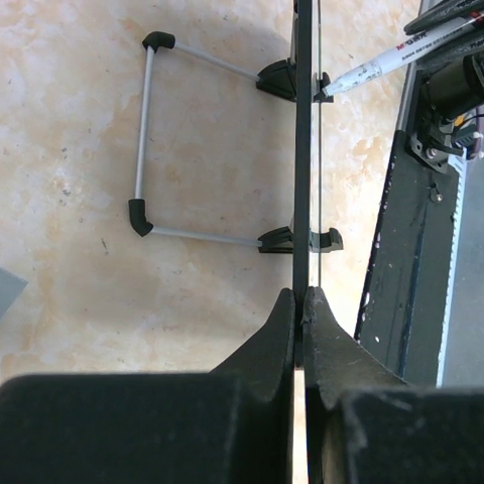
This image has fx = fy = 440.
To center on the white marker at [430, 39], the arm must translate right.
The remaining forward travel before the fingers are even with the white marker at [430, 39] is 119 mm.
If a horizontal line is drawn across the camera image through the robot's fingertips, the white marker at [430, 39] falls above it.
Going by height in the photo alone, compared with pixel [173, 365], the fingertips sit higher.
